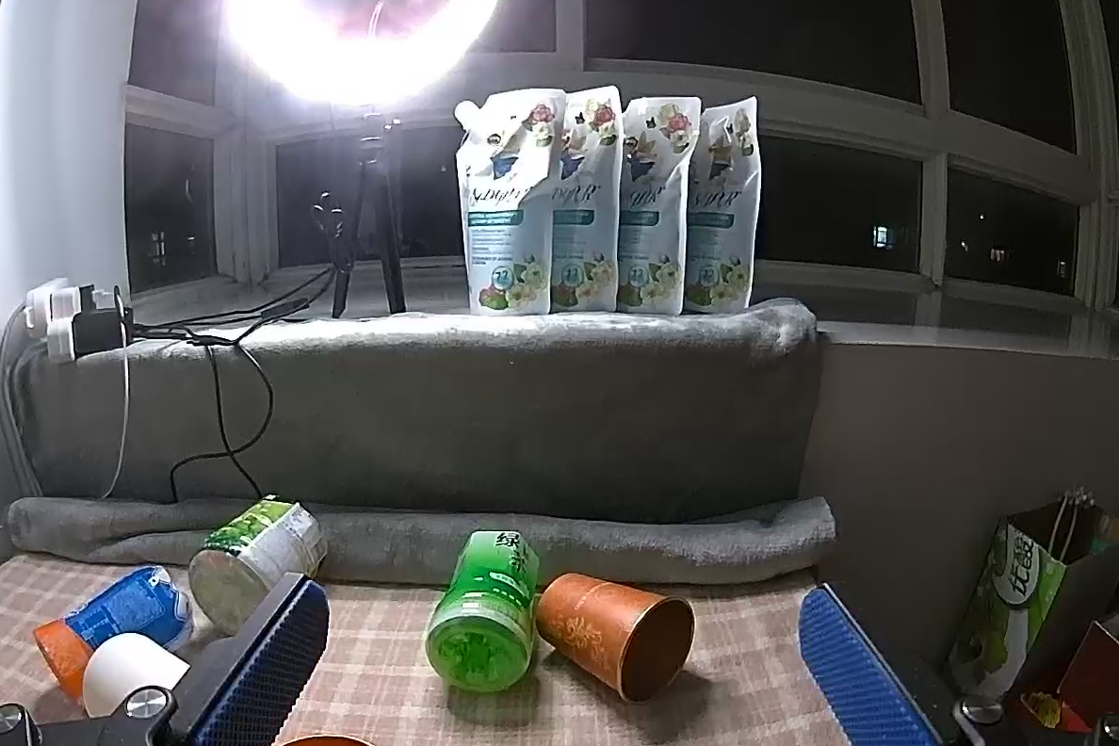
the green bottle at (479, 638) ↔ the orange cup at (652, 646) distance: 11.3 centimeters.
estimated width of the green bottle at (479, 638): 5.9 centimeters.
estimated depth of the orange cup at (652, 646): 35.3 centimeters.
